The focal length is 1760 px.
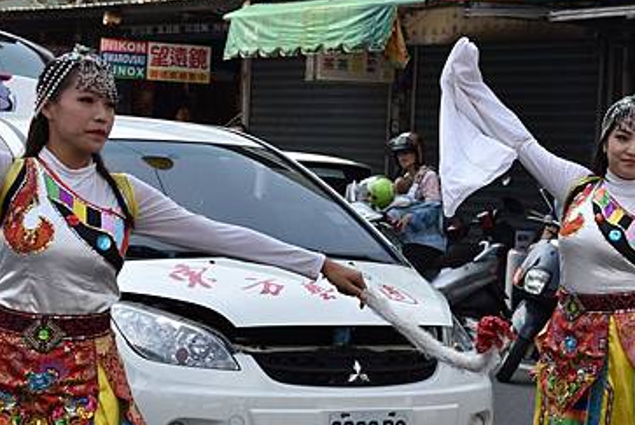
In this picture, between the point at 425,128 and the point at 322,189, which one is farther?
the point at 425,128

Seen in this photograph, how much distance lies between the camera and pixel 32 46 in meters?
14.8

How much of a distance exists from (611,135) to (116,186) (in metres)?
1.92

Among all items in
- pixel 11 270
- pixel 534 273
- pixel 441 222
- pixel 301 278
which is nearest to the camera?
pixel 11 270

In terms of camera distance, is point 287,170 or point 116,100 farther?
point 287,170

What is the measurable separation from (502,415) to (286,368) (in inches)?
164

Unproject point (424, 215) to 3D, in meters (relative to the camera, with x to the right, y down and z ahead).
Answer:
(0.87, 0.03, 14.41)

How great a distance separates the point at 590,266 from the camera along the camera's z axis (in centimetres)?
583

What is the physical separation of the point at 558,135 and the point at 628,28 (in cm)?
153

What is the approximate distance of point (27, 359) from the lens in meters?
4.55

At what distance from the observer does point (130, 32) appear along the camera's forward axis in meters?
25.2

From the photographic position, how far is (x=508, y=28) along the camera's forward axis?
17359 mm

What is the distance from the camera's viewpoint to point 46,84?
15.2 ft

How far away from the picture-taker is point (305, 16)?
59.4ft

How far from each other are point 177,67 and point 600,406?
55.2 ft

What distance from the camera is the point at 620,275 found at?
581 cm

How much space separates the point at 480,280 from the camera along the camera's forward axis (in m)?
13.3

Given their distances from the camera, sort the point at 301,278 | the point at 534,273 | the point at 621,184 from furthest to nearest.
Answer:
the point at 534,273
the point at 301,278
the point at 621,184

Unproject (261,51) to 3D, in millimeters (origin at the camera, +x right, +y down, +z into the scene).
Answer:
(-588, -1691, 18550)

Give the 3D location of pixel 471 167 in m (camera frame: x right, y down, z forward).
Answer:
(0.54, -0.16, 6.21)

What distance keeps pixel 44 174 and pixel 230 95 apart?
67.4ft

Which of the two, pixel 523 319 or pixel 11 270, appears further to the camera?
pixel 523 319

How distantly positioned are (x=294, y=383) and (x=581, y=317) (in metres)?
1.24
